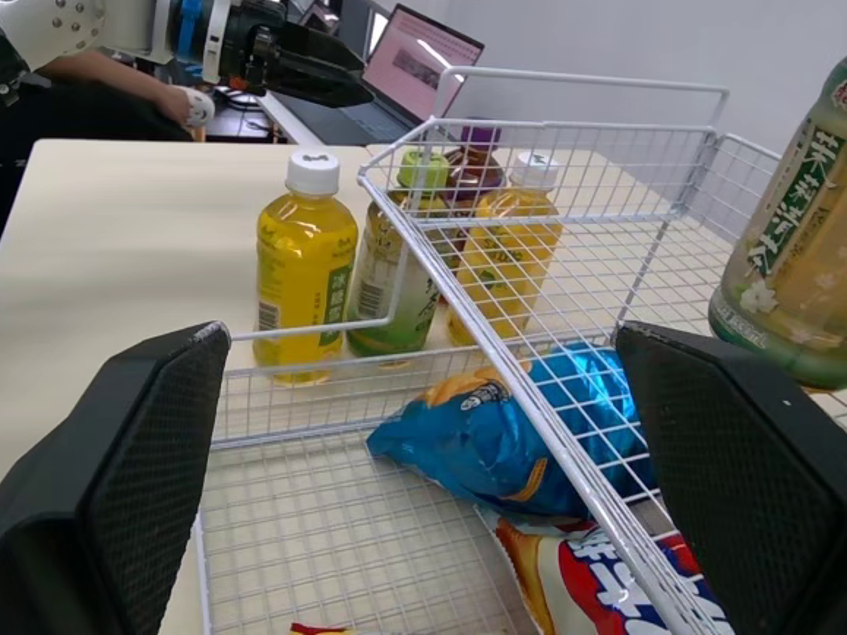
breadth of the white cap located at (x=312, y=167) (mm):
31
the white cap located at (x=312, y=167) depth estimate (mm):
345
